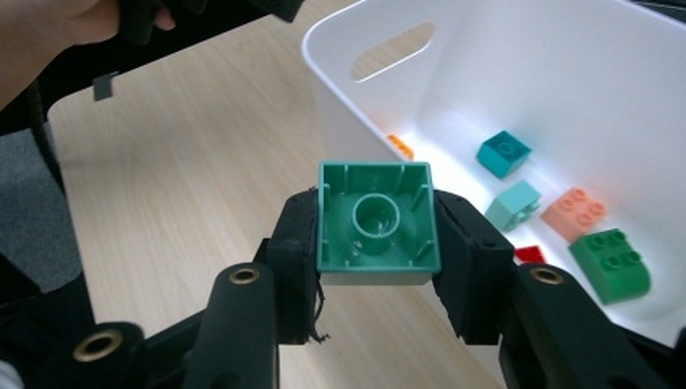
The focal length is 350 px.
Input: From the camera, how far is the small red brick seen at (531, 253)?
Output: 25.6 centimetres
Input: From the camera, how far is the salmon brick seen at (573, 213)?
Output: 27.2 centimetres
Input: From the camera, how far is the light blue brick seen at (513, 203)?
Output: 26.7 centimetres
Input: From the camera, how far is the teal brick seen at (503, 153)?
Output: 30.6 centimetres
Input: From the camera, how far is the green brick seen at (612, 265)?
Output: 24.6 centimetres
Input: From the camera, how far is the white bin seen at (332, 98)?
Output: 19.0 centimetres
